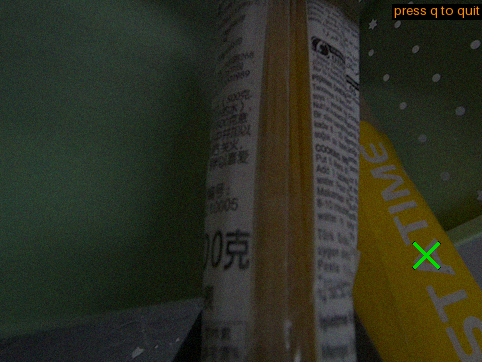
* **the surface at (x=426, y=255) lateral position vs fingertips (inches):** 3 right
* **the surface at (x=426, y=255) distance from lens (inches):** 5
